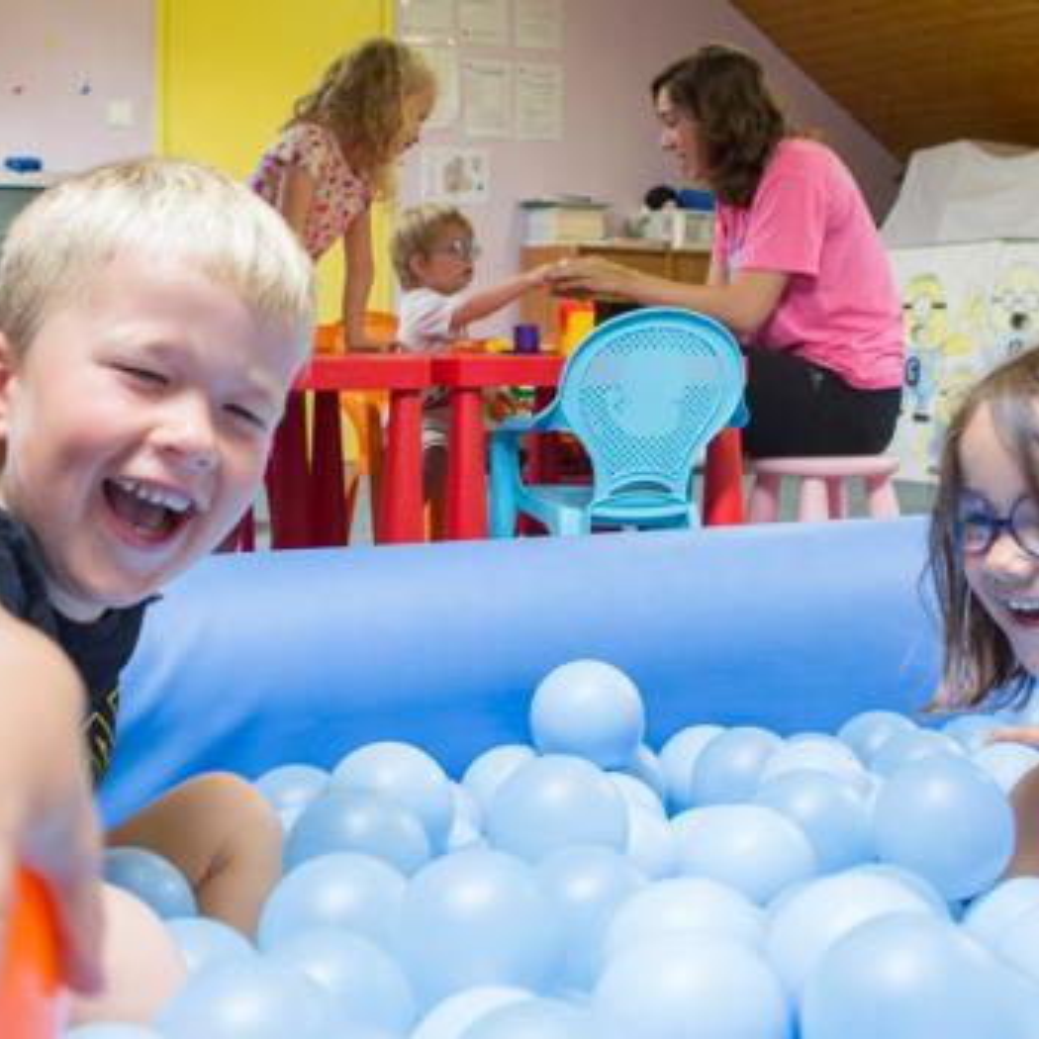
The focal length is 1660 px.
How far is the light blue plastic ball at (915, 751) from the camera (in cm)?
143.2
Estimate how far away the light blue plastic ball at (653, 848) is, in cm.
120.3
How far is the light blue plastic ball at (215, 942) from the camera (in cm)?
92.2
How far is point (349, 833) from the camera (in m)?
1.135
